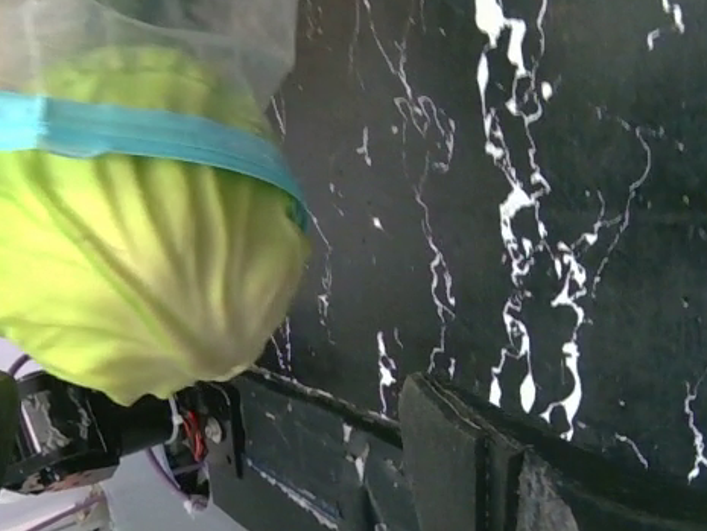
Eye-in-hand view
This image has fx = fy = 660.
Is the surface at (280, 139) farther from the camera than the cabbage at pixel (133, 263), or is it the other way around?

surface at (280, 139)

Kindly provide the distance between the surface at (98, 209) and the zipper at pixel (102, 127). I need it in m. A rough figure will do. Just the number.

0.02

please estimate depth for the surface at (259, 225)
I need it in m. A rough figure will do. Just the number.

0.16

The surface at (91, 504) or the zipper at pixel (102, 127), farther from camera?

surface at (91, 504)

